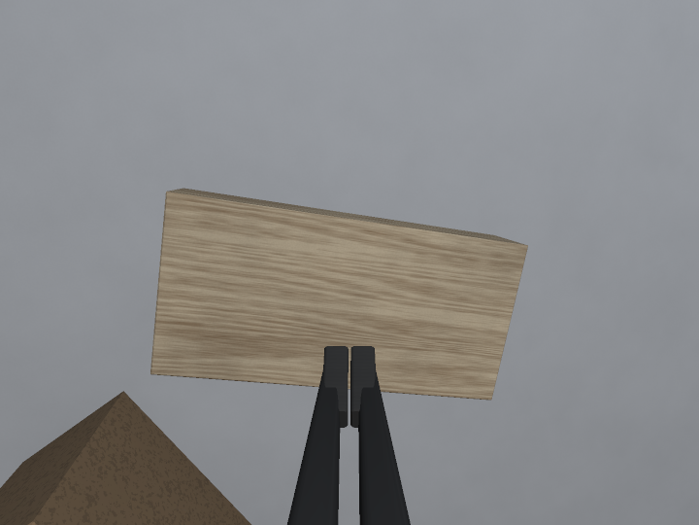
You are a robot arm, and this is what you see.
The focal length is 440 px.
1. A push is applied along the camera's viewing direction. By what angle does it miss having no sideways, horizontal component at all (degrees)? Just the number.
15
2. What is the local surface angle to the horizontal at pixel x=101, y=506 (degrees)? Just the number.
90
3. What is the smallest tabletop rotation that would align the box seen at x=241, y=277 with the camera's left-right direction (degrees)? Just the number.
9
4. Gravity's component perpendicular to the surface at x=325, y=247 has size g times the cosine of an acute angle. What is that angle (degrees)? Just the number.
0
